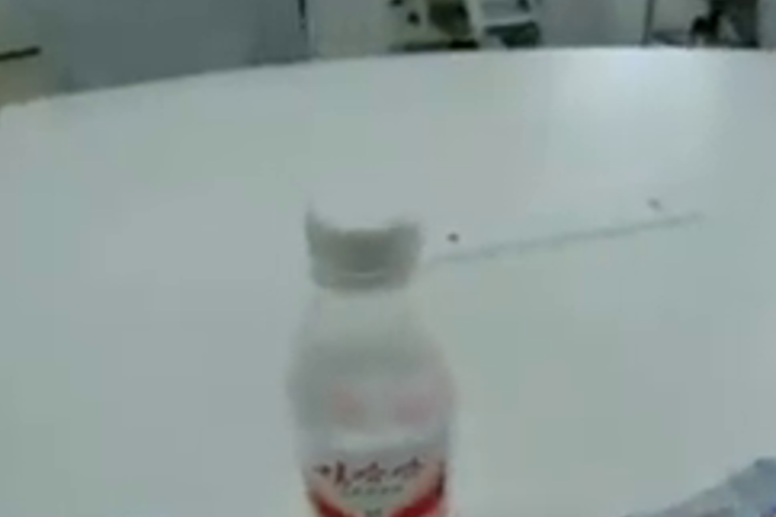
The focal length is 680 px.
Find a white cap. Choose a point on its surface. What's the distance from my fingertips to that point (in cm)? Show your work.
Where the fingertips would meet: at (433, 507), depth ≈ 12.4 cm
White cap: at (347, 255), depth ≈ 17.8 cm
Ahead = object depth - fingertip depth = 17.8 - 12.4 = 5.4 cm
Right of the fingertips ≈ -2.3 cm
Down from the fingertips ≈ -4.8 cm
Total distance = √(ahead² + right² + down²) = √(5.4² + (-2.3)² + (-4.8)²) = 7.6 cm
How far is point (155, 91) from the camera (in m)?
0.90
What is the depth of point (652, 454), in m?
0.34
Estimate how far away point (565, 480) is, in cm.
32.4
